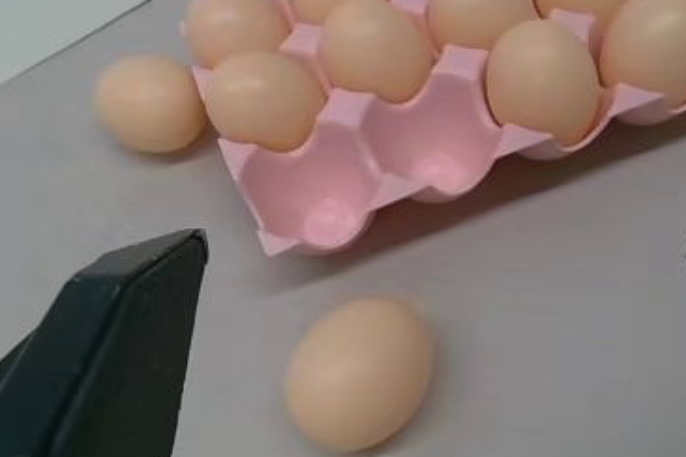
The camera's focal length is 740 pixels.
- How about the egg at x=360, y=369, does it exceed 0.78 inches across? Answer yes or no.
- Yes
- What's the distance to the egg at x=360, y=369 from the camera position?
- Somewhere near 20.6 centimetres.
